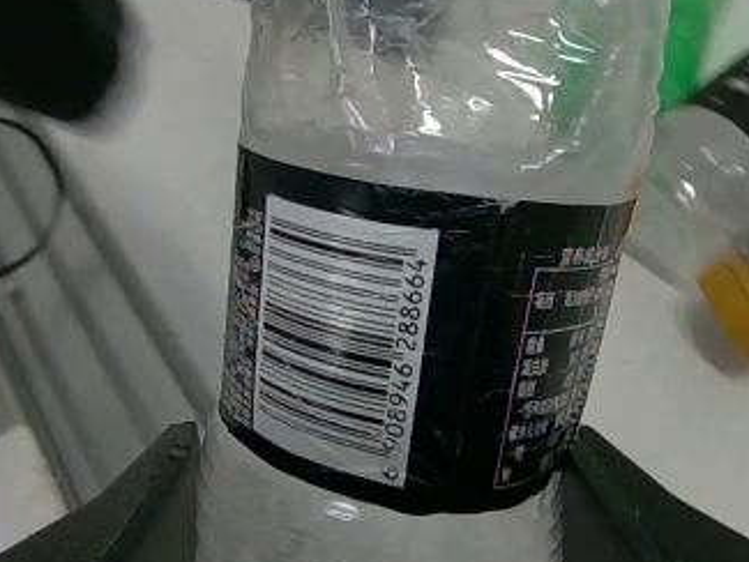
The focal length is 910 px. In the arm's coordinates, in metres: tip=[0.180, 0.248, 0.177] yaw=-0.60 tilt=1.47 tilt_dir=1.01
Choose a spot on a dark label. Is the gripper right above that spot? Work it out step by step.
Dark label: pixel (411, 348)
Spot straight below the gripper: (381, 450)
Offset right in the picture ≈ 0.017 m
Offset up in the picture ≈ -0.005 m (as if seen from straight overhead; perspective puts the point's pixel above the landing spot)
Picture right, in the arm's axes = (cos(yaw), sin(yaw)) = (cos(-0.60), sin(-0.60)) = (0.825, -0.565)
Picture up, in the arm's axes = (-sin(yaw), cos(yaw)) = (0.565, 0.825)
Move = offset right × picture right + offset up × picture up = 0.017 × (0.825, -0.565) + (-0.005) × (0.565, 0.825) = (0.011, -0.014) m
Goal = tip + move = (0.180, 0.248) + (0.011, -0.014) = (0.191, 0.234) m
Distance to move = √(0.011² + (-0.014)²) = 0.018 m
Lined up (within 0.02 m)? 0.018 < 0.02, so yes
